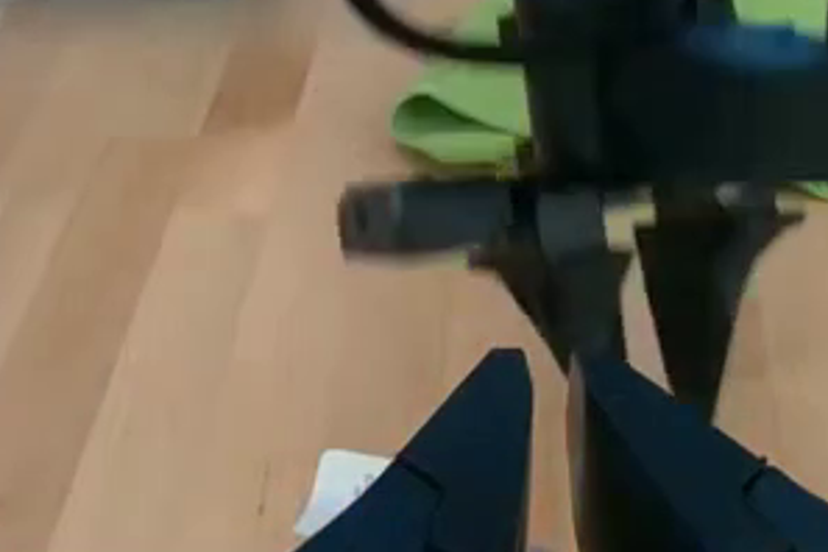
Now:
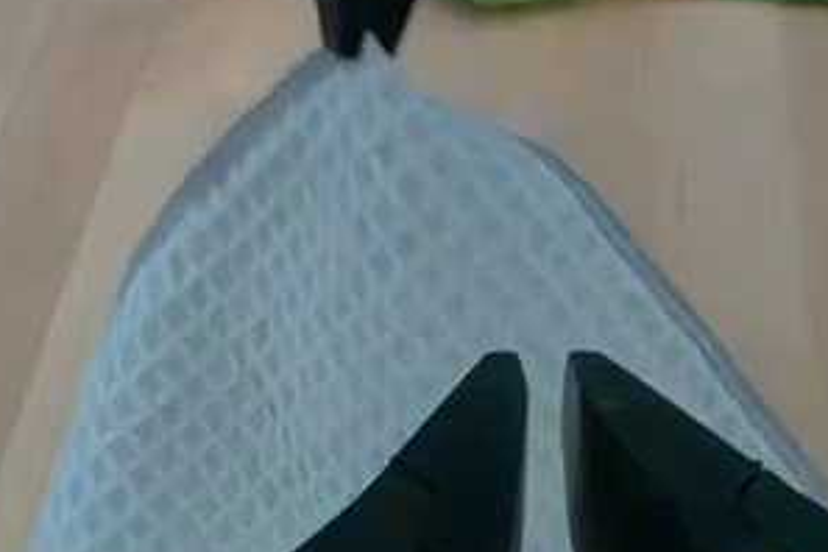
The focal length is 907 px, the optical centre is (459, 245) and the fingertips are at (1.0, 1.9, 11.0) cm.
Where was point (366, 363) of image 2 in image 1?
[361, 409]
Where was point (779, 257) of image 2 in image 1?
[645, 343]
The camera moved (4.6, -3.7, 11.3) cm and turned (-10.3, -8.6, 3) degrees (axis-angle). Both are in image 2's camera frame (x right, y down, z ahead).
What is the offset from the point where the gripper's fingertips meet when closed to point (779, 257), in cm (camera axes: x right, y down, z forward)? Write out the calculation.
Match in image 1: (645, 343)
Lens distortion: small
Without the rotation = (645, 343) rotated by (10.3, 8.6, -3) degrees = (793, 166)
Shift in y = 166 - 257 = -91 px
Pixels from centre = 166 - 245 = -79 px
Depth = (focal length * move down - pixels from centre * move ahead) / shift = (907 * (-3.7) - (-79) * 11.3) / (-91) = (-3355.9 - (-892.7)) / (-91) = -2463.2 / (-91) = 27.1 cm
Right of the camera = (x - centre x) * depth / focal length = (779 - 459) * 27.1 / 907 = 9.6 cm
Down from the camera = (y - centre y) * depth / focal length = (257 - 245) * 27.1 / 907 = 0.4 cm
Offset = (right, down, depth) - fingertips = (9.6, 0.4, 27.1) - (1.0, 1.9, 11.0) = (8.6, -1.5, 16.1) cm
Between the fingers? no
